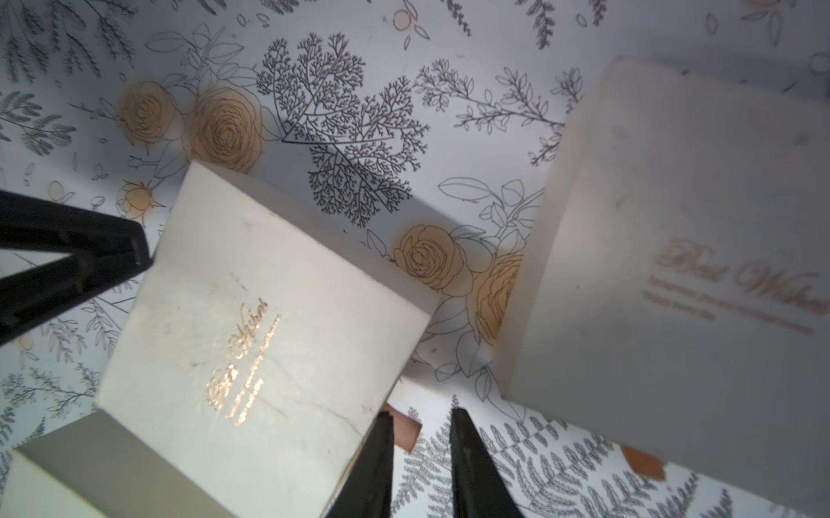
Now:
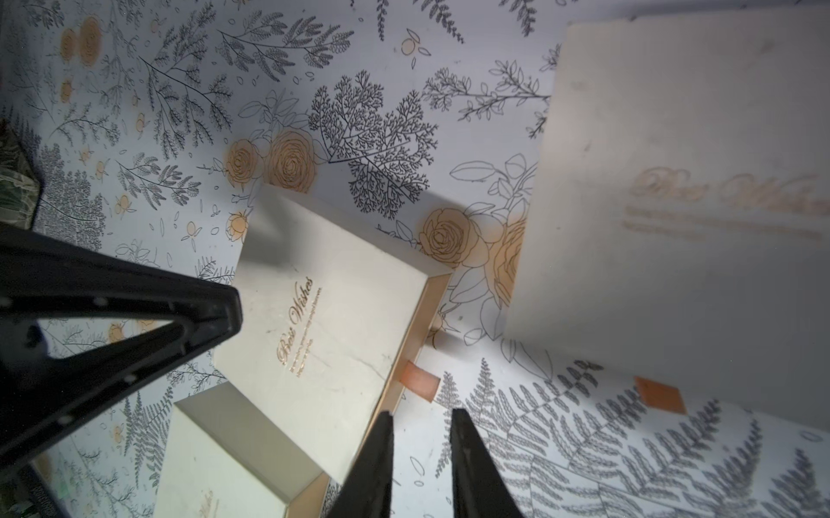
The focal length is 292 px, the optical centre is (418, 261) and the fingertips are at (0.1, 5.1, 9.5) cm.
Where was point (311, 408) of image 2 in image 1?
[257, 466]
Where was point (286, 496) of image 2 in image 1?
out of view
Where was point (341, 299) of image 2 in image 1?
[309, 333]
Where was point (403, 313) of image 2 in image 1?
[394, 357]
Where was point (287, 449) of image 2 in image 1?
[213, 514]
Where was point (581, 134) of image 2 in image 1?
[613, 187]
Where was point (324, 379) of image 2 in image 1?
[277, 432]
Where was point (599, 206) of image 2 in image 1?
[622, 270]
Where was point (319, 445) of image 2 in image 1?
[266, 513]
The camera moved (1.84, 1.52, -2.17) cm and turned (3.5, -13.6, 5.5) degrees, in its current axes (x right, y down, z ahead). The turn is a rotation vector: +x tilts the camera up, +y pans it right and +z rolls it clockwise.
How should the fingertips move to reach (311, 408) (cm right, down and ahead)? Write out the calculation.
In image 1: (257, 466)
Lens distortion: small
With the camera's turn undone = (257, 466) rotated by (-3.5, 13.6, -5.5) degrees = (353, 485)
Parallax in y = 485 - 408 = 77 px
Pixels from centre = 485 - 261 = 224 px
Depth = (focal length * move down - pixels from centre * move ahead) / parallax = (292 * 1.52 - 224 * (-2.17)) / 77 = (443.84 - (-486.08)) / 77 = 929.92 / 77 = 12.1 cm
Right of the camera ~ -4.5 cm
Down from the camera ~ 5.7 cm
From the fingertips = (right, down, depth) - fingertips = (-4.5, 5.7, 12.1) - (0.1, 5.1, 9.5) = (-4.6, 0.6, 2.6) cm
Is that point where the fingertips would close? no
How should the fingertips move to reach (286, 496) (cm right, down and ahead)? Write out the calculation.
In image 1: out of view, so can't triangulate
Depth by eye ~ 13.7 cm
Right of the camera ~ -6.3 cm
Down from the camera ~ 10.4 cm
From the fingertips = (right, down, depth) - fingertips = (-6.3, 10.4, 13.7) - (0.1, 5.1, 9.5) = (-6.4, 5.3, 4.2) cm
Is that point where the fingertips would close? no
